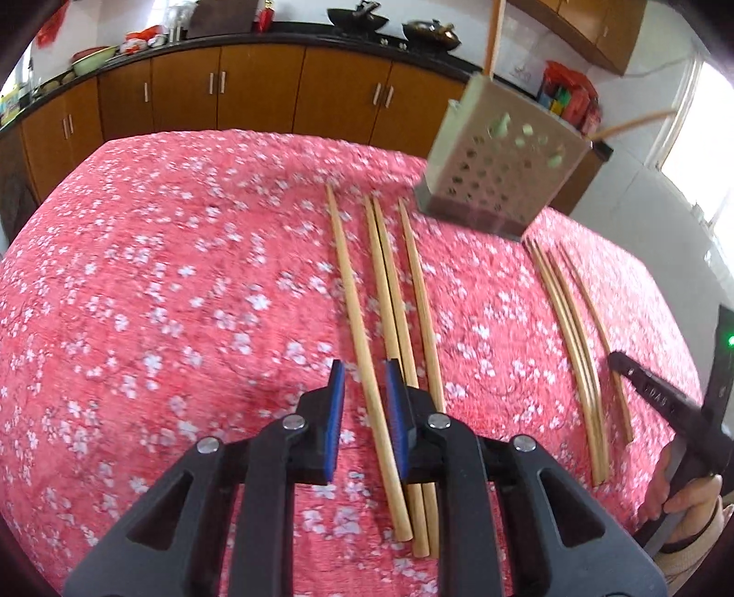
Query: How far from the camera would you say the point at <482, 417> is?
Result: 15 centimeters.
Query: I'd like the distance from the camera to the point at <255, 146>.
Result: 27 centimeters.
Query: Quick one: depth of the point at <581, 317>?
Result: 24 centimeters.
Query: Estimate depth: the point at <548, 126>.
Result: 17 centimeters.
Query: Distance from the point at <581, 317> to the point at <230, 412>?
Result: 32 centimeters.
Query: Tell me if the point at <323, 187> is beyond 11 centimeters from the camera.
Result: Yes.
